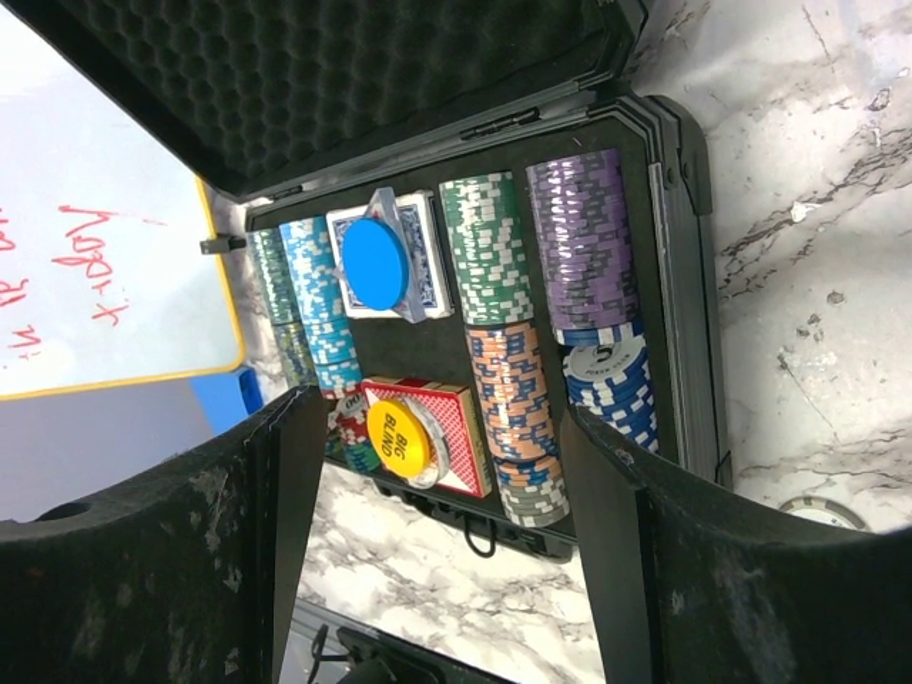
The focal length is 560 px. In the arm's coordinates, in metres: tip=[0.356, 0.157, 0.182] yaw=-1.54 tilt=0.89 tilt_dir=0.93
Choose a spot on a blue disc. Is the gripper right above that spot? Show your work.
Blue disc: pixel (379, 264)
Going straight down, the gripper lands at: (639, 320)
Offset right in the image ≈ -0.136 m
Offset up in the image ≈ 0.008 m
Image right, in the arm's axes = (cos(yaw), sin(yaw)) = (cos(-1.54), sin(-1.54)) = (0.031, -1.000)
Image up, in the arm's axes = (-sin(yaw), cos(yaw)) = (1.000, 0.031)
Move = offset right × image right + offset up × image up = -0.136 × (0.031, -1.000) + 0.008 × (1.000, 0.031) = (0.004, 0.136) m
Target = tip + move = (0.356, 0.157) + (0.004, 0.136) = (0.360, 0.293) m
Distance to move = √(0.004² + 0.136²) = 0.136 m
Lined up (within 0.02 m)? 0.136 ≥ 0.02, so no
